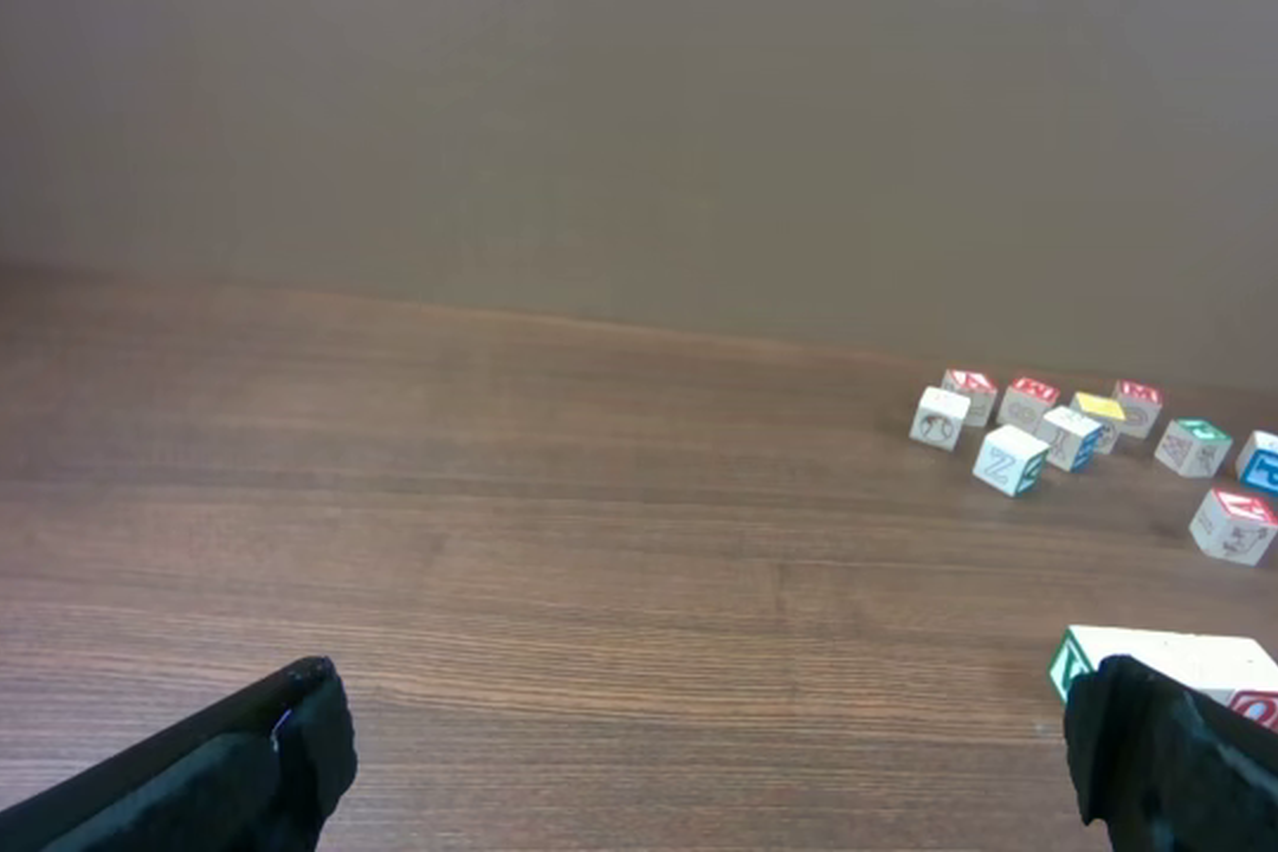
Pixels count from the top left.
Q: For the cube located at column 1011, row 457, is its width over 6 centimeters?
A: no
